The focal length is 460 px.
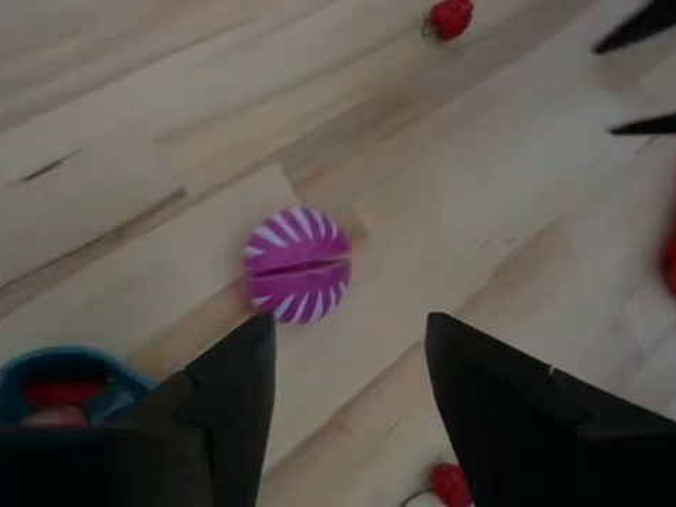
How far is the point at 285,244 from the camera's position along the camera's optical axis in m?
0.212

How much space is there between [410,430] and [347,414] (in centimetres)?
4.4

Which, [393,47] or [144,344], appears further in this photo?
[393,47]

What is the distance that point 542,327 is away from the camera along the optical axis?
325 millimetres

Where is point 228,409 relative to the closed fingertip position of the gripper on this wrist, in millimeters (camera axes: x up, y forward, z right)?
(-3, -44, -19)

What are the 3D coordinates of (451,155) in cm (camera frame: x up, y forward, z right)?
(6.3, 30.0, 7.3)

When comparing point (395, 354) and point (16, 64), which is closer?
point (16, 64)

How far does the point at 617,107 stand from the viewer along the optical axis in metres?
0.374

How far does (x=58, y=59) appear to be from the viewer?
20.6 centimetres

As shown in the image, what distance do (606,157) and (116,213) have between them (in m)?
0.353

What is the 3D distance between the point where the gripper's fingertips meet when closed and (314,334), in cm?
14.6

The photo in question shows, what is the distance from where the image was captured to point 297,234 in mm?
214

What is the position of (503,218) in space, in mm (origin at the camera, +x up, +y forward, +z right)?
(23, 316, 111)

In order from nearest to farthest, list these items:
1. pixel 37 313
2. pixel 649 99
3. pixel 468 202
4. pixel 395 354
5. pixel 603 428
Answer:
pixel 603 428 < pixel 37 313 < pixel 395 354 < pixel 468 202 < pixel 649 99

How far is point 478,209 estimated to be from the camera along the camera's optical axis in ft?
1.006

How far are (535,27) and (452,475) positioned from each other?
31.3cm

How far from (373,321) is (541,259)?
14.0 centimetres

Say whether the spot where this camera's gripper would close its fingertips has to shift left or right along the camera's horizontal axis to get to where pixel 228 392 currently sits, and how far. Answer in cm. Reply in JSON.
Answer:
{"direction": "left", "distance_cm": 2.0}

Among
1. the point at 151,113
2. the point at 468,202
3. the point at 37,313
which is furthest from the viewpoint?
the point at 468,202

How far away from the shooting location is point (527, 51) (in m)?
0.335

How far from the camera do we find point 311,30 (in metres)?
0.263

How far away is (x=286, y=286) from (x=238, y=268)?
0.131ft

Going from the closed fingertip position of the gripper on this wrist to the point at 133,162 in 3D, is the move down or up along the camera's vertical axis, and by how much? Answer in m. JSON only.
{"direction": "up", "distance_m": 0.065}

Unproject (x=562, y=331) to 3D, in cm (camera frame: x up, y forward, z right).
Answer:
(-5.6, 33.3, 16.0)

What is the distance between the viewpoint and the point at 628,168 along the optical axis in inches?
14.77

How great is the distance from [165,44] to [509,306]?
0.262 m

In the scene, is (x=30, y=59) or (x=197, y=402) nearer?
(x=197, y=402)
